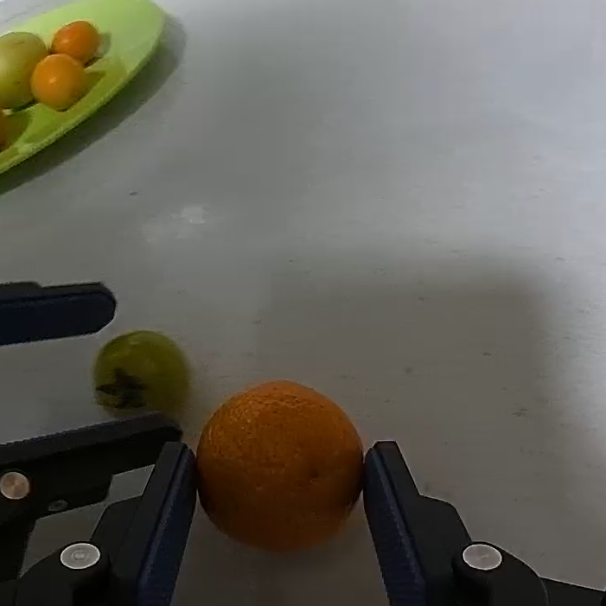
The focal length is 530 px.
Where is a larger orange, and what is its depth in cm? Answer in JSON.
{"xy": [278, 464], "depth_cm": 10.9}
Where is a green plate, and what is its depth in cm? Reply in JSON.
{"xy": [130, 23], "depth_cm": 31.4}
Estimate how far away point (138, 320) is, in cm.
19.1
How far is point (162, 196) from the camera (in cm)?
22.7
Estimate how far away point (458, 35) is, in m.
0.268
